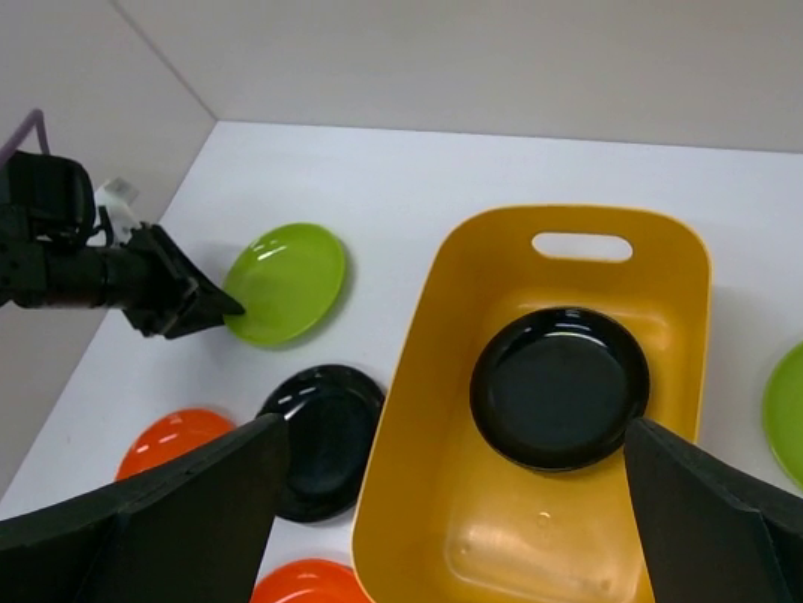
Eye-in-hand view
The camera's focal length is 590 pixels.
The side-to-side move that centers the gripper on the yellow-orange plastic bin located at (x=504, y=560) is 2.7 cm to the right.
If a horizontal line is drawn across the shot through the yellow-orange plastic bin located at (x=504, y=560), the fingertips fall above it.
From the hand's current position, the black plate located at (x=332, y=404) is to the left.
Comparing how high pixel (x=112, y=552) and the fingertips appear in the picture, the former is lower.
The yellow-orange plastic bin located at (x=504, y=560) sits 46.5 cm from the camera.
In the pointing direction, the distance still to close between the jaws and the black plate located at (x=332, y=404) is 24.3 cm.
